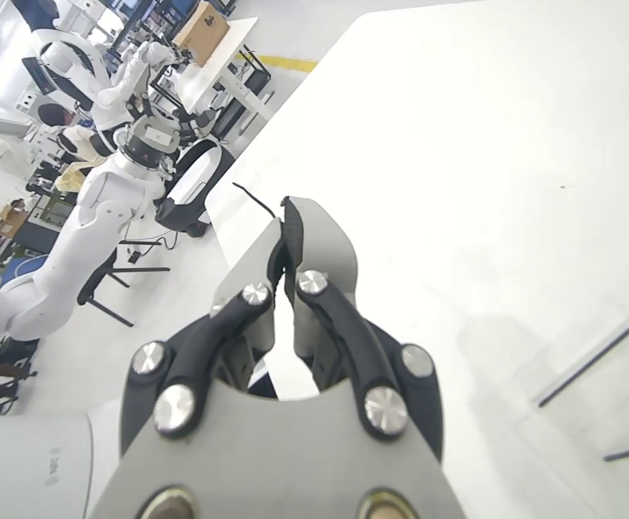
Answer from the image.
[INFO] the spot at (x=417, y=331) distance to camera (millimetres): 289
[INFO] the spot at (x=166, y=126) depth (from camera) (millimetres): 417
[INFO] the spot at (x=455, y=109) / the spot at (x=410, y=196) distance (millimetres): 130
